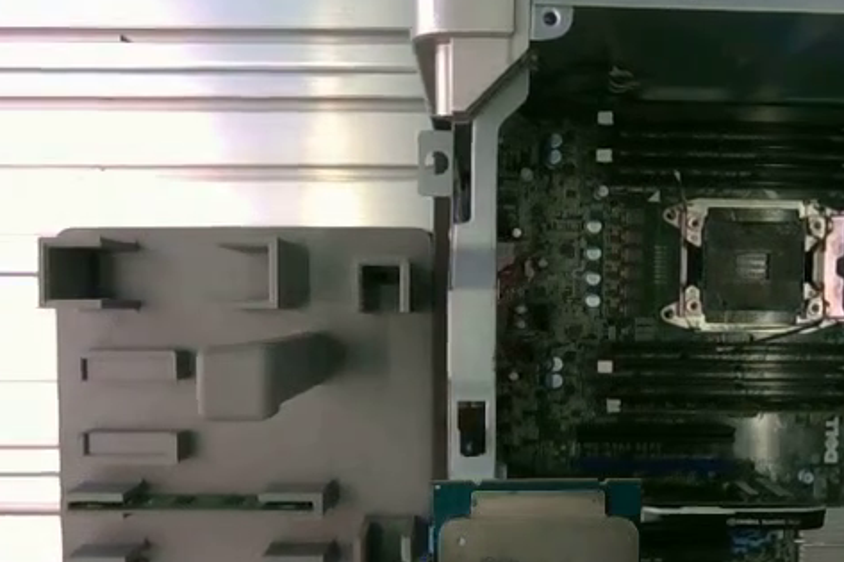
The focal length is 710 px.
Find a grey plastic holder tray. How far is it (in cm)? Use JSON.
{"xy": [245, 368], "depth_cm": 27.0}
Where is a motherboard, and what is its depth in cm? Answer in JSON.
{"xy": [744, 313], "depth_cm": 39.9}
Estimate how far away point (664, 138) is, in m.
0.39
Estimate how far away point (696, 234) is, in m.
0.40
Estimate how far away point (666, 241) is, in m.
0.40
